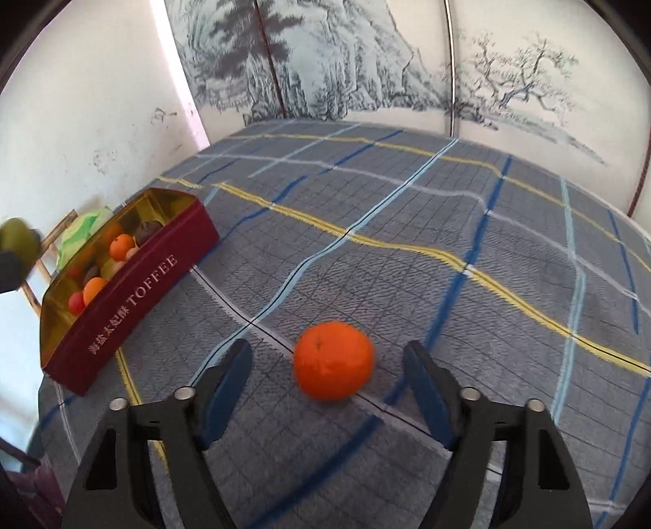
### Could you estimate how far point (456,445) is from the camera? No need to be exact. Reply in plain English.
0.05 m.

### For point (296,366) and point (229,153), which is farther from the camera? Reply in plain English.
I think point (229,153).

### Which of these is closer to the viewer: point (289,110) or point (241,136)? Reply in plain English.
Going with point (241,136).

### camera distance: point (387,381) less than point (183,355)? Yes or no?
Yes.

### What is the true 3D distance from point (296,366) to point (456,445)? No need to be exact. Reply in plain English.
They're about 0.08 m apart.

